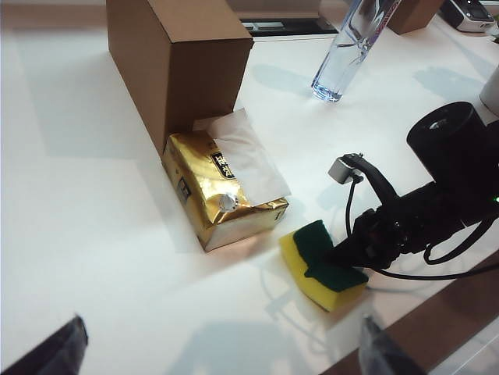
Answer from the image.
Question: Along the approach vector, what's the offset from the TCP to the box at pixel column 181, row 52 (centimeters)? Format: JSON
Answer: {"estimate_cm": 29.8}

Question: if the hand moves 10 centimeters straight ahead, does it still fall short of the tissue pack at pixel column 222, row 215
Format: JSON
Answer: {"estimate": true}

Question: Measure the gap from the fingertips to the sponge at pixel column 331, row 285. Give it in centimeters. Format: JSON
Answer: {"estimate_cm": 31.5}

